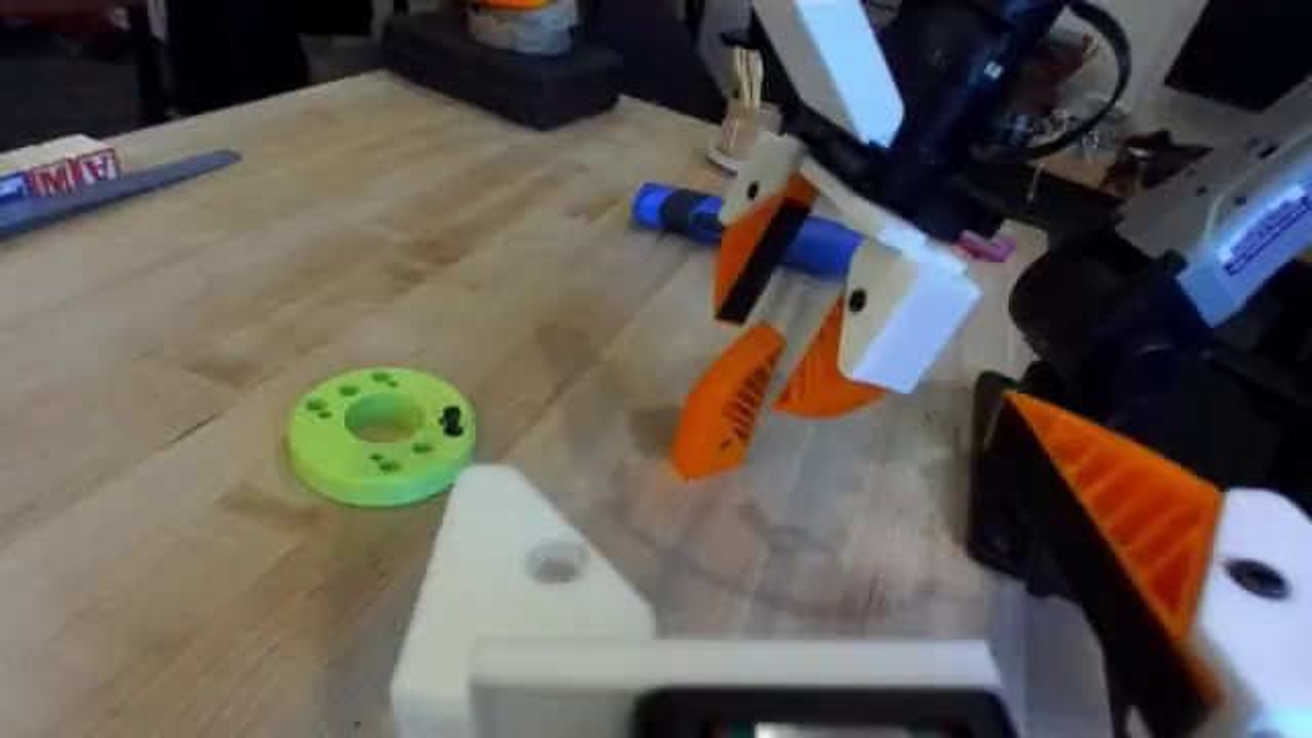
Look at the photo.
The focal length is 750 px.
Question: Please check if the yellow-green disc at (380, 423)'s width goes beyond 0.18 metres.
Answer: nope

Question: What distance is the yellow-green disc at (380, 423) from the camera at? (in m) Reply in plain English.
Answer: The camera is 0.397 metres from the yellow-green disc at (380, 423).

